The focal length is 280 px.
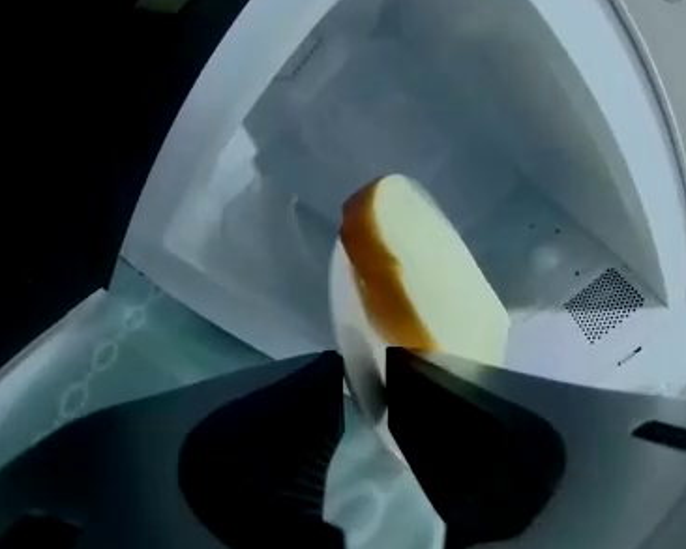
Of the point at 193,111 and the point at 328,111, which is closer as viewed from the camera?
the point at 193,111

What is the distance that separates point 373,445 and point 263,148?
255 mm

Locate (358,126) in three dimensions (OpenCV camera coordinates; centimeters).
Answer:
(1.8, -18.0, 31.4)

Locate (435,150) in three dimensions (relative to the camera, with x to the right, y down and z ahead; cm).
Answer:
(11.9, -15.6, 32.6)

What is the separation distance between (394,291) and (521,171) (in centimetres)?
32.0

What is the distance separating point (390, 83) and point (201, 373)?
0.333 m

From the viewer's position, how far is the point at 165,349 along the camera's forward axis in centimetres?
14.1

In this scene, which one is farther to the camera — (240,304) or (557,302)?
(557,302)

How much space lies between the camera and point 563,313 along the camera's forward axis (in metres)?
0.217

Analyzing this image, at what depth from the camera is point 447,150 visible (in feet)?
1.065

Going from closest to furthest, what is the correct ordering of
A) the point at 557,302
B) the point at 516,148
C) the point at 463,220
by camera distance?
the point at 557,302 → the point at 516,148 → the point at 463,220

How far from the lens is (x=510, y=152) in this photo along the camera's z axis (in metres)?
0.294

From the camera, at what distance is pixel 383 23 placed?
8.52 inches

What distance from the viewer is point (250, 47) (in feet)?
0.231

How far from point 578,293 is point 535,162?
0.505ft

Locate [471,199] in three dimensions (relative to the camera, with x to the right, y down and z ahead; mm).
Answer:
(180, -101, 363)

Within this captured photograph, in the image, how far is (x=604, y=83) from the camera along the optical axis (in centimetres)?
6.7

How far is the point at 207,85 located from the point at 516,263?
325 mm

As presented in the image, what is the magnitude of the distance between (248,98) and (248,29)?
2.3 centimetres

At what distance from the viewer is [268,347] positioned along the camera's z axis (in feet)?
0.565

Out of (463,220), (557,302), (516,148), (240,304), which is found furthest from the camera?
(463,220)

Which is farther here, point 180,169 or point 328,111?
point 328,111

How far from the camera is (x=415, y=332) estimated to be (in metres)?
0.118
